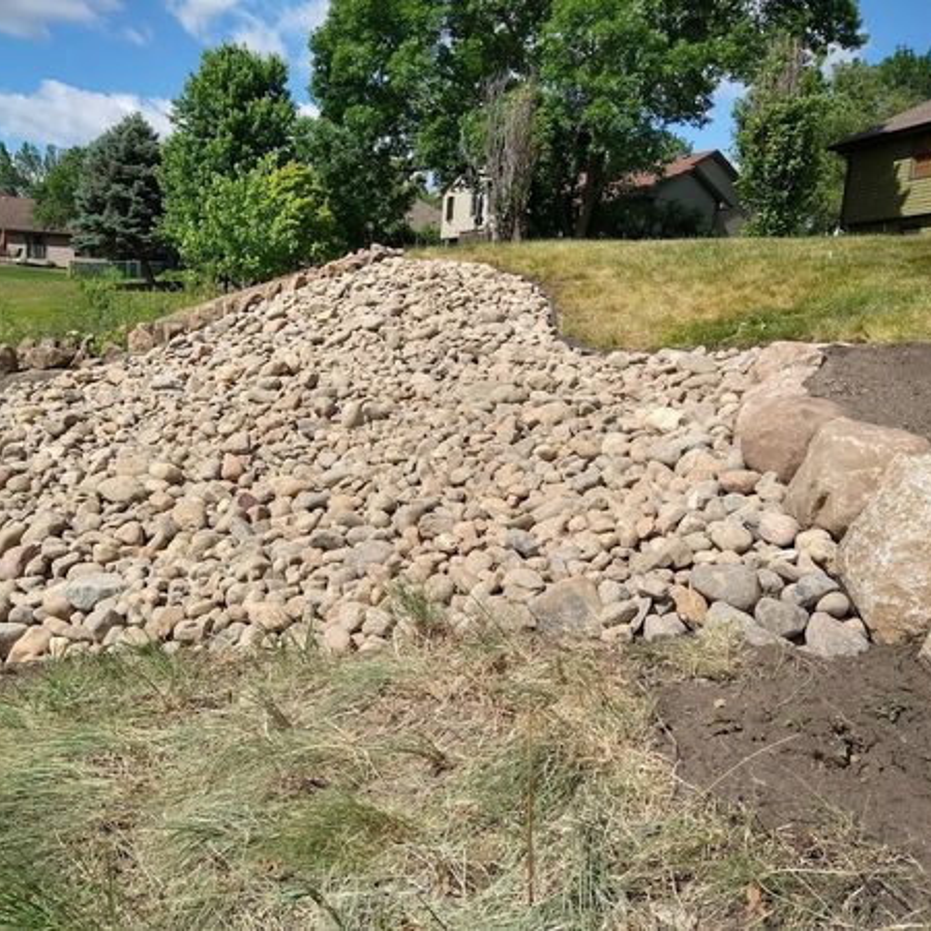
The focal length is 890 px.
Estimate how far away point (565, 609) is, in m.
3.17
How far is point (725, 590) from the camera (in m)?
3.08
